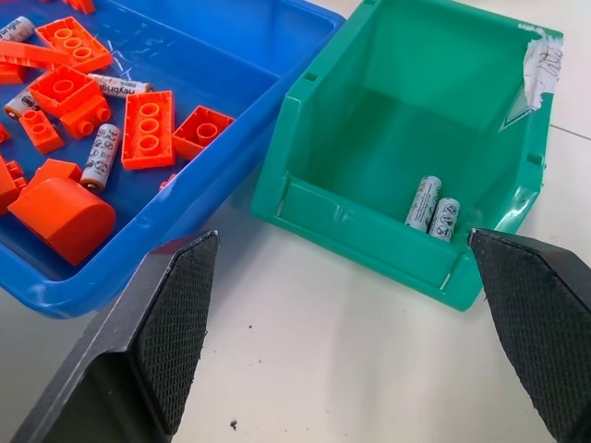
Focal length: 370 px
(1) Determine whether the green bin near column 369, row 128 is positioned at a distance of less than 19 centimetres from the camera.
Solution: No.
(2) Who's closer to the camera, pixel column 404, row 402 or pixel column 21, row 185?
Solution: pixel column 404, row 402
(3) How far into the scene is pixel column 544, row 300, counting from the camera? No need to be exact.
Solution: Close to 7 centimetres.
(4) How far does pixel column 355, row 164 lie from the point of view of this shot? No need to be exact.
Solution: Roughly 26 centimetres.
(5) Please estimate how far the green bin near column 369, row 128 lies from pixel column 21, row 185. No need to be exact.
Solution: approx 23 centimetres
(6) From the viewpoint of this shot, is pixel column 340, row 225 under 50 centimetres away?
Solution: Yes.
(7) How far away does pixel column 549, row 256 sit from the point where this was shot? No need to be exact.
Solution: It's 7 centimetres away.
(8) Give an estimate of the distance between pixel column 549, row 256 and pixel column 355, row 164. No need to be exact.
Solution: Close to 19 centimetres.
